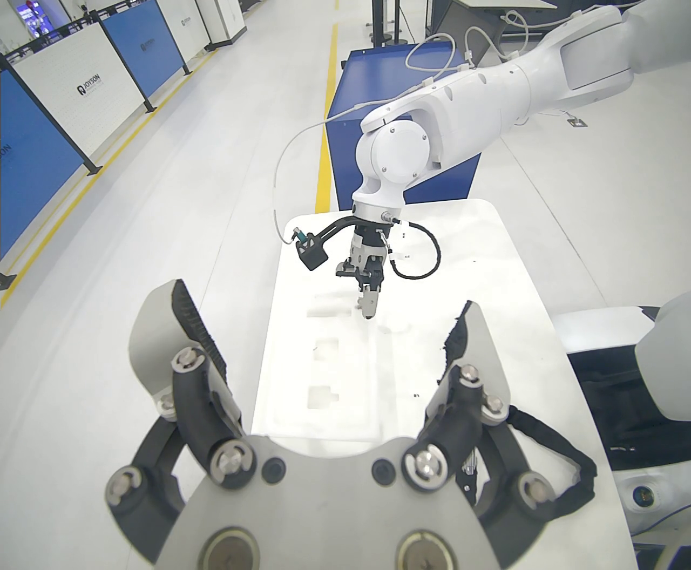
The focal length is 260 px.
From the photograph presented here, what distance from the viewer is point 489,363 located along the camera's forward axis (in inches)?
3.56

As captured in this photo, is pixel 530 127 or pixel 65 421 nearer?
pixel 65 421

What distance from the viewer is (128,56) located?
116.06 inches

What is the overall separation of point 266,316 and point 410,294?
0.913m

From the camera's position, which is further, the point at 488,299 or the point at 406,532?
the point at 488,299

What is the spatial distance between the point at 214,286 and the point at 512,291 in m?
1.430

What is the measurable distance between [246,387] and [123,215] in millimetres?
1936

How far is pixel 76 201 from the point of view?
2.352 meters

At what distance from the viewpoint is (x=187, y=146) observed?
255.3 cm

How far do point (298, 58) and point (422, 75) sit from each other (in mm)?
3869

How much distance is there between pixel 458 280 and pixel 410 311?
5.54 inches

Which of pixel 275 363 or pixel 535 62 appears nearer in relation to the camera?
pixel 535 62

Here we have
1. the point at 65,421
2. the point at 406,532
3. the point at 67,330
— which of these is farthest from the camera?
the point at 67,330

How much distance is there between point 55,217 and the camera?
226.0 centimetres

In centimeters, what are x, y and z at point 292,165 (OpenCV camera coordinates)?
(-30.2, -99.3, 205.0)

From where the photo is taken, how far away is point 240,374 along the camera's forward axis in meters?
1.186

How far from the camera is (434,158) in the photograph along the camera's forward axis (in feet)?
1.154

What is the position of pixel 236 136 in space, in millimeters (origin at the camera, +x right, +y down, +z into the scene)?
(-923, -1513, 2486)

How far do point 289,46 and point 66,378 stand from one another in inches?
205.55

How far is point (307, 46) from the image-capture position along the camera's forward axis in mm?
3772

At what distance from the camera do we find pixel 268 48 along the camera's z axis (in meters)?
4.064

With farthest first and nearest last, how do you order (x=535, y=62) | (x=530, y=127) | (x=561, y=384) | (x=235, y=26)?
1. (x=235, y=26)
2. (x=530, y=127)
3. (x=561, y=384)
4. (x=535, y=62)

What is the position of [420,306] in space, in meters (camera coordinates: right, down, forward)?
(0.197, 0.037, 0.567)
